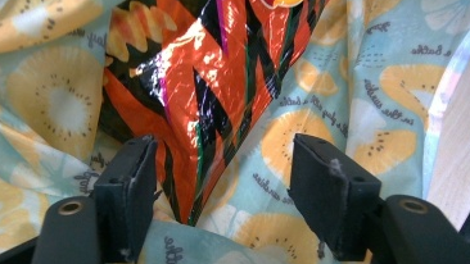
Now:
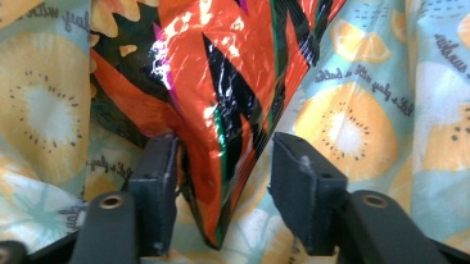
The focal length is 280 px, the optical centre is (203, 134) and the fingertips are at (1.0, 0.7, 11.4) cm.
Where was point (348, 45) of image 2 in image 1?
[307, 79]
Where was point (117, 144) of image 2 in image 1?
[112, 144]
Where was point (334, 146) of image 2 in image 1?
[290, 157]
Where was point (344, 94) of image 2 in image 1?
[301, 117]
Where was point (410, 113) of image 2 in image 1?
[347, 135]
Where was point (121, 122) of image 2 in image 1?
[119, 128]
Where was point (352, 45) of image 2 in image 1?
[310, 80]
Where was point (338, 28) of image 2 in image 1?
[300, 66]
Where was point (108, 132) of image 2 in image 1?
[105, 134]
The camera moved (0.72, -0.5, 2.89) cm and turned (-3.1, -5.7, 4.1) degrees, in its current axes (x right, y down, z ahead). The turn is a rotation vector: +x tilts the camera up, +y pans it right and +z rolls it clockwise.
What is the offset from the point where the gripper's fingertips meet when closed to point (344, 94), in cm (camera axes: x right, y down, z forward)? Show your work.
Match in image 1: (301, 117)
Lens distortion: small
Corrected for the turn = (301, 117) rotated by (3.1, 5.7, -4.1) degrees = (332, 92)
Disparity in x = 332 - 344 = -12 px
Pixels from centre = 332 - 203 = 129 px
Depth = (focal length * move right - pixels from centre * move ahead) / disparity = (280 * 0.72 - 129 * 2.89) / (-12) = (201.6 - 372.81) / (-12) = -171.21 / (-12) = 14.3 cm
Right of the camera ~ 7.4 cm
Down from the camera ~ -2.1 cm
Offset = (right, down, depth) - fingertips = (7.4, -2.1, 14.3) - (1.0, 0.7, 11.4) = (6.4, -2.8, 2.9) cm
If I closed now, would that point be between the fingertips? no
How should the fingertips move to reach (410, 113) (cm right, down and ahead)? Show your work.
Match in image 1: (347, 135)
Lens distortion: small
Corrected for the turn = (347, 135) rotated by (3.1, 5.7, -4.1) degrees = (384, 107)
Disparity in x = 384 - 410 = -26 px
Pixels from centre = 384 - 203 = 181 px
Depth = (focal length * move right - pixels from centre * move ahead) / disparity = (280 * 0.72 - 181 * 2.89) / (-26) = (201.6 - 523.09) / (-26) = -321.49 / (-26) = 12.4 cm
Right of the camera = (x - centre x) * depth / focal length = (410 - 203) * 12.4 / 280 = 9.2 cm
Down from the camera = (y - centre y) * depth / focal length = (113 - 134) * 12.4 / 280 = -0.9 cm
Offset = (right, down, depth) - fingertips = (9.2, -0.9, 12.4) - (1.0, 0.7, 11.4) = (8.2, -1.6, 1.0) cm
If I closed now, would that point be between the fingertips? no
